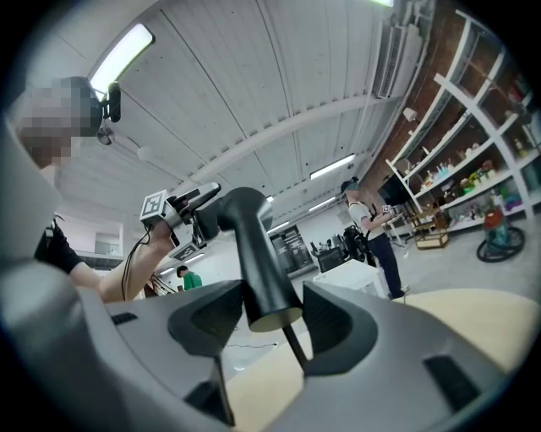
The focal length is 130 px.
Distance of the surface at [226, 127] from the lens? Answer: 1.41 metres
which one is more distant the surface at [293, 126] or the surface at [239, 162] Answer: the surface at [239, 162]
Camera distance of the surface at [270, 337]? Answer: 1.65 metres
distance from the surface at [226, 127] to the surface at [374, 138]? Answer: 3.83 metres
